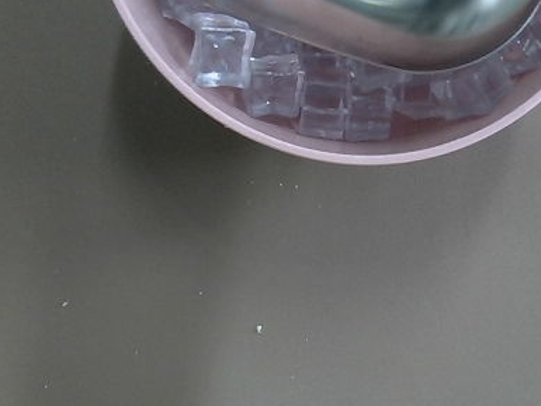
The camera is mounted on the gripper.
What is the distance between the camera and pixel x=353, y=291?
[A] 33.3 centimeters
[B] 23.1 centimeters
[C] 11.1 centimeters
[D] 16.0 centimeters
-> A
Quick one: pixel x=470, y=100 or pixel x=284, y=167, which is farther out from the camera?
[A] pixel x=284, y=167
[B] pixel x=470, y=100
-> A
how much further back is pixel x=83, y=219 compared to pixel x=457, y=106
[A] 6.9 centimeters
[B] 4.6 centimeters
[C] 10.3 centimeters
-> A
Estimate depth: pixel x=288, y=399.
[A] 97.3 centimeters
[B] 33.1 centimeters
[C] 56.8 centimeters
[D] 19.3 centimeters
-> B
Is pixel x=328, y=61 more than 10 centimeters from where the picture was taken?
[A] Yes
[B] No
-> A
